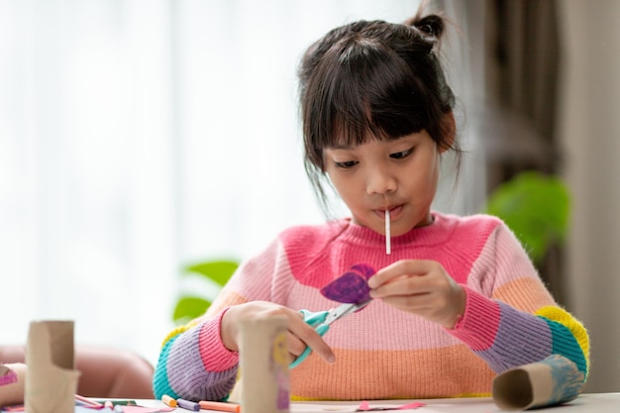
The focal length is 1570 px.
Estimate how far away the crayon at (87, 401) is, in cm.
170.0
